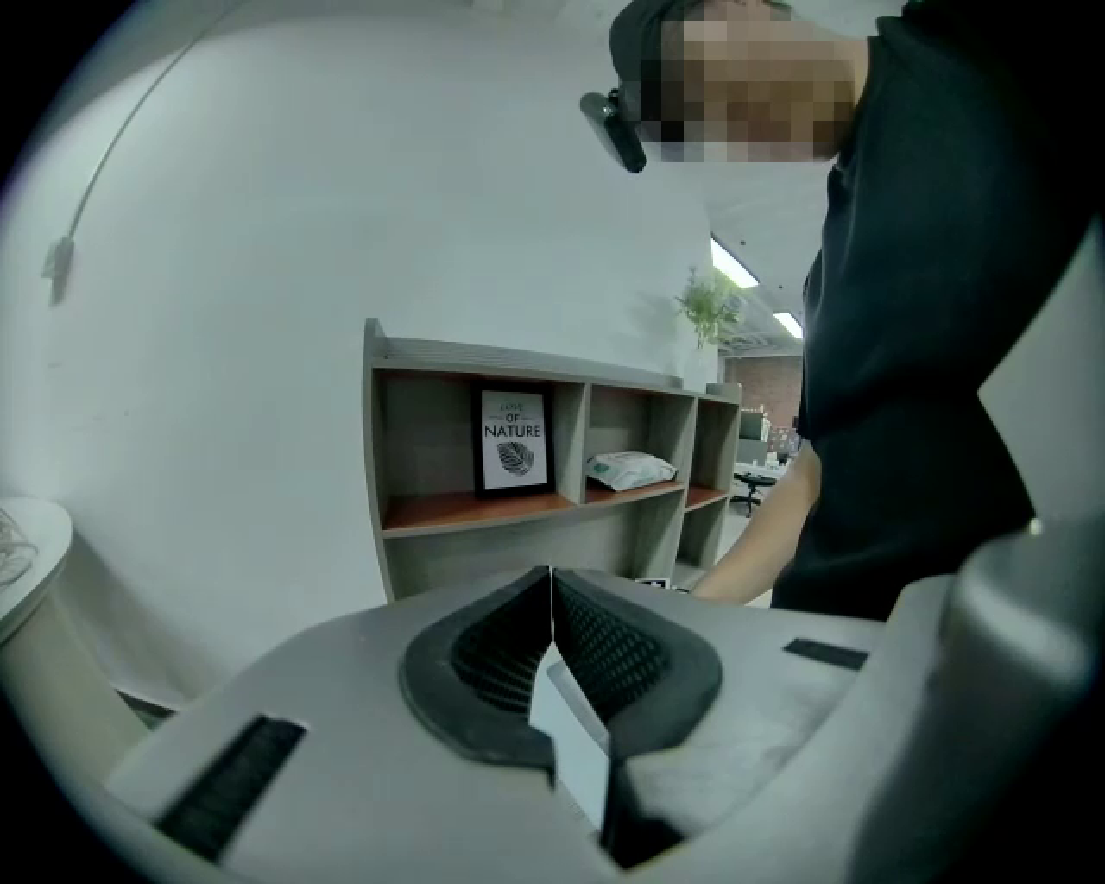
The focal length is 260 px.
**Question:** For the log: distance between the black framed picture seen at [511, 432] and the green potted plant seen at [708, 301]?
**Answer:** ~563 millimetres

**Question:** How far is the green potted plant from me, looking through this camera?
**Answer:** ~538 millimetres

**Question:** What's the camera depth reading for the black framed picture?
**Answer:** ~470 millimetres

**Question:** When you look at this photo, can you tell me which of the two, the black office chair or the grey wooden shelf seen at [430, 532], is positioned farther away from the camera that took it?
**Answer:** The black office chair

